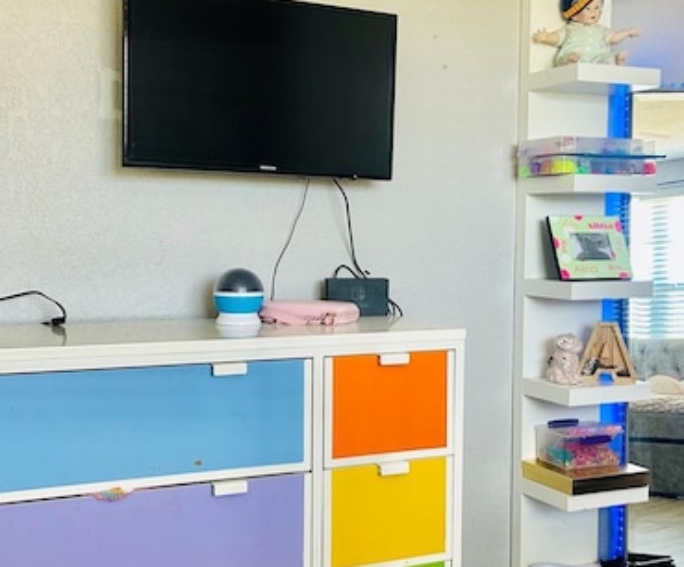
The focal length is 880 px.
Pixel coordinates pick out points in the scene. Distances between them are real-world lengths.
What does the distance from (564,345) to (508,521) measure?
22.4 inches

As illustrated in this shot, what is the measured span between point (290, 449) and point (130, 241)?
2.21 ft

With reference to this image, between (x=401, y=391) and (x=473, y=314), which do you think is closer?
(x=401, y=391)

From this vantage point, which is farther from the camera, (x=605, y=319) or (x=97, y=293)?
(x=605, y=319)

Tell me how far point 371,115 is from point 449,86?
0.34 metres

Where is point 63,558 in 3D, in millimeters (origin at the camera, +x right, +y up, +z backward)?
(-548, -543, -1706)

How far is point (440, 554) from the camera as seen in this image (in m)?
2.12

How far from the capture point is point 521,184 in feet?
8.84

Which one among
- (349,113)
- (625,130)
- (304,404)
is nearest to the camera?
(304,404)

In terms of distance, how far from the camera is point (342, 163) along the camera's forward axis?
2325mm

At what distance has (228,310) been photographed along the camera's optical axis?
2055 millimetres

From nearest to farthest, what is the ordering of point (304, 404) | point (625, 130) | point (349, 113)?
point (304, 404) < point (349, 113) < point (625, 130)

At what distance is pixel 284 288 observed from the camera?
238 cm

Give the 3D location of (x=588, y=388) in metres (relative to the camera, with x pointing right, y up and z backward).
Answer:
(0.70, -0.30, -2.56)

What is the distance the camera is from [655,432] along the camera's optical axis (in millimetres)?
2836

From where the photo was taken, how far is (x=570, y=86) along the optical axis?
2.60m

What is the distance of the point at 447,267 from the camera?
261cm

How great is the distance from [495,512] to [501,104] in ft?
4.02

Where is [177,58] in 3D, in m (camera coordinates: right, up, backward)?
(-0.39, 0.53, -2.07)

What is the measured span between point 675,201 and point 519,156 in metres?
0.54

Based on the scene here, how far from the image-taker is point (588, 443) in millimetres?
2636

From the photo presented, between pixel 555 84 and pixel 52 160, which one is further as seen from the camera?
pixel 555 84

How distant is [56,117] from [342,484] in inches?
43.0
